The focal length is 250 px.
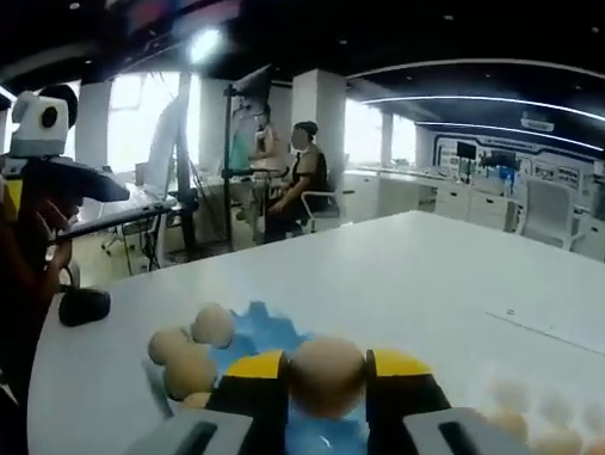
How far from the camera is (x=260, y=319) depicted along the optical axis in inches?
10.28

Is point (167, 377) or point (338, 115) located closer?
point (167, 377)

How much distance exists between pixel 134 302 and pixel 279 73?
15.861ft

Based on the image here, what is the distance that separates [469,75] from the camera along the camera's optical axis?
2.880 meters

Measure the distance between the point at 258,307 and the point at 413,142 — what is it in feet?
21.137

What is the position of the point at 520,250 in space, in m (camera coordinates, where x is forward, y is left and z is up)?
(0.502, -0.603, -0.060)

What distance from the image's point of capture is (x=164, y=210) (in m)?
0.441

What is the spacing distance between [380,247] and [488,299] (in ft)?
0.896

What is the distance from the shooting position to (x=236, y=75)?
4059 mm

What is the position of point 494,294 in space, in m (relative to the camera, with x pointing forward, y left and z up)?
(0.317, -0.316, -0.111)

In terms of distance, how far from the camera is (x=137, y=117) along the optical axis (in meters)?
3.231

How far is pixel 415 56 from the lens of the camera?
290.5 cm

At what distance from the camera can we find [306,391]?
92 millimetres

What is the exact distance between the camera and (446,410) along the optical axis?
0.050m

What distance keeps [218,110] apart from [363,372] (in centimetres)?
483.4

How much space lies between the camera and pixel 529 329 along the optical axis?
21.5cm

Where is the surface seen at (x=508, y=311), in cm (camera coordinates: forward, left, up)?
(26.4, -30.4, -12.4)

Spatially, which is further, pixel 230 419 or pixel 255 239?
pixel 255 239

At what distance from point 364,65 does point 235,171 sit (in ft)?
11.047

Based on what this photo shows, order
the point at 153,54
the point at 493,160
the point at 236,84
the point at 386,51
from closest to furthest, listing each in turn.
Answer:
the point at 153,54
the point at 236,84
the point at 386,51
the point at 493,160

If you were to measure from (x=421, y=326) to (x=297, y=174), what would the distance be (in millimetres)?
1824

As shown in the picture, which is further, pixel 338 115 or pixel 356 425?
pixel 338 115

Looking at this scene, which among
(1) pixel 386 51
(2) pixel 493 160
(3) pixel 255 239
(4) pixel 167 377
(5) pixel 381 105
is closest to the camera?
(4) pixel 167 377
